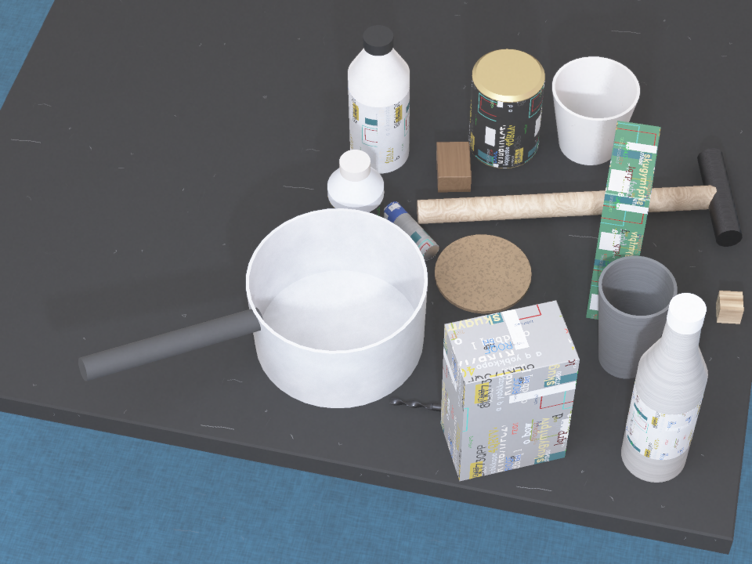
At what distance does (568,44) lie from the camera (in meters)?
1.89

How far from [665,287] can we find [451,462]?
25.6cm

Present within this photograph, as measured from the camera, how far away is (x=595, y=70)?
1.76 meters

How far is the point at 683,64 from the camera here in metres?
1.86

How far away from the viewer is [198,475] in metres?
2.54

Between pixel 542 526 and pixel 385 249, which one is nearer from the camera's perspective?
pixel 385 249

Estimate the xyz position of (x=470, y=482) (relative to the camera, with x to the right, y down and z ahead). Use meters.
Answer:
(0.087, 0.184, 1.548)

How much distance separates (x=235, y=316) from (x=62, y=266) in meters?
0.25

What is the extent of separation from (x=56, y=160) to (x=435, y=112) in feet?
1.35

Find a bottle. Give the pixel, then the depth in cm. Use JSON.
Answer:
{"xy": [380, 101], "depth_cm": 168.6}

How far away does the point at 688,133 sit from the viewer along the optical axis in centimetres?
180.3

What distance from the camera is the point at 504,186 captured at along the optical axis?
5.778ft

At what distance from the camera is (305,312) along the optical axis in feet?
5.45

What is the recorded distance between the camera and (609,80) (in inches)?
69.58

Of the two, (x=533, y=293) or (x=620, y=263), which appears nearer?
(x=620, y=263)

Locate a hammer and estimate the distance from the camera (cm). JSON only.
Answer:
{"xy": [592, 203], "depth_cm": 171.7}

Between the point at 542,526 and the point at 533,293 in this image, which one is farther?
the point at 542,526

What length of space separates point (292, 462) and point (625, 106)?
1.714 feet

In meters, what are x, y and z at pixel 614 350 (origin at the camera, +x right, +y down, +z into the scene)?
(0.223, 0.064, 1.578)
